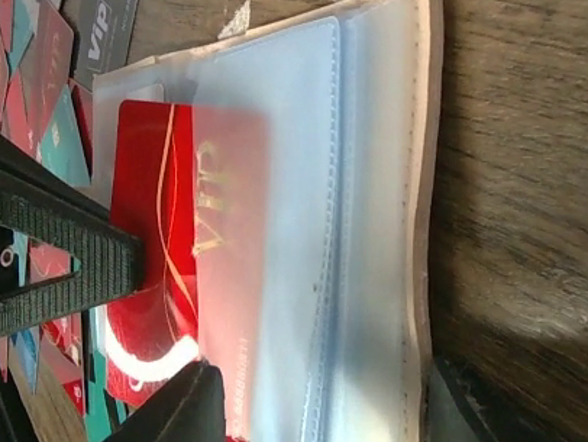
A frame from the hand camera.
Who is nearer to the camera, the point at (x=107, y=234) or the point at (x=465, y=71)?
point at (x=465, y=71)
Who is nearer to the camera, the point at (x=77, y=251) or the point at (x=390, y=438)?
point at (x=390, y=438)
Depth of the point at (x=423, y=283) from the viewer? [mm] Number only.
95
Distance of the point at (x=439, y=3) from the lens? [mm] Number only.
91
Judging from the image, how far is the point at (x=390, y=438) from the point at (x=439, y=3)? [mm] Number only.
74
